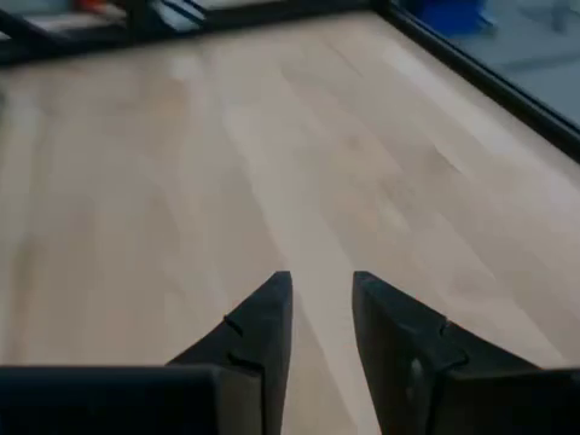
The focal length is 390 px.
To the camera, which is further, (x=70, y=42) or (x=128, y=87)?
(x=70, y=42)

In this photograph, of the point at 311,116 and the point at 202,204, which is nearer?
the point at 202,204

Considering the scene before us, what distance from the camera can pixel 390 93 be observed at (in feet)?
1.513

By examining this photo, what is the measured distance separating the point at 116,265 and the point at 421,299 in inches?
8.87

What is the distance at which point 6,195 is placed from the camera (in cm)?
34.8

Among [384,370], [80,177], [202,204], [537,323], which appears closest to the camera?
[384,370]

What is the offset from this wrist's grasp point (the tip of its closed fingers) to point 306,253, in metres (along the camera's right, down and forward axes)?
(0.004, 0.008, 0.192)

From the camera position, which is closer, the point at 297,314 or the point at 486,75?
the point at 297,314

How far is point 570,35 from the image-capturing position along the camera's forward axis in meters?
2.490

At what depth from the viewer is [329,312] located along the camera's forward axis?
26.6cm

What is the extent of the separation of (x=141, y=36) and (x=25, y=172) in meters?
0.285

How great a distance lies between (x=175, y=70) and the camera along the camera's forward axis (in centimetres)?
50.7

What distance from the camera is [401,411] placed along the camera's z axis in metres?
0.074

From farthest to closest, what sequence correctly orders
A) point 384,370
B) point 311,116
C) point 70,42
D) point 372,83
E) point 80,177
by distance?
point 70,42 > point 372,83 > point 311,116 > point 80,177 > point 384,370

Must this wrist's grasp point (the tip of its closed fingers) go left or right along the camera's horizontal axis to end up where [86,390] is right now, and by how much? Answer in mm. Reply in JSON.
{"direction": "left", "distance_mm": 27}

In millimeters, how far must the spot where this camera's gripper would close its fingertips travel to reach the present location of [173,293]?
195

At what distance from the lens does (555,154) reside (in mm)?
382

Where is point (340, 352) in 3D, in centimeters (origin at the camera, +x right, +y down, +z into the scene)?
(3.1, 8.5, 24.7)

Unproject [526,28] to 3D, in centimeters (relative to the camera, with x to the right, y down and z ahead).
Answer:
(154.6, -124.0, 257.4)

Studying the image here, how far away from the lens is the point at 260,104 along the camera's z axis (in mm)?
448

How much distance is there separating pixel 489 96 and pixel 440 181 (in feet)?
0.563

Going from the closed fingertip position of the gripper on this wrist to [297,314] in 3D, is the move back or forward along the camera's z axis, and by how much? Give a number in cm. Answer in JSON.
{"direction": "forward", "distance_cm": 15.6}

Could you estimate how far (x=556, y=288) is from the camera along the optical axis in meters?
0.277

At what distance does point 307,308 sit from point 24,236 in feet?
0.785

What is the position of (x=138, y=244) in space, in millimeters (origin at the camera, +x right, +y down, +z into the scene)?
(-121, 22, 308)

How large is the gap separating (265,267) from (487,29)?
9.407 feet

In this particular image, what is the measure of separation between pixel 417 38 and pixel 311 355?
485 millimetres
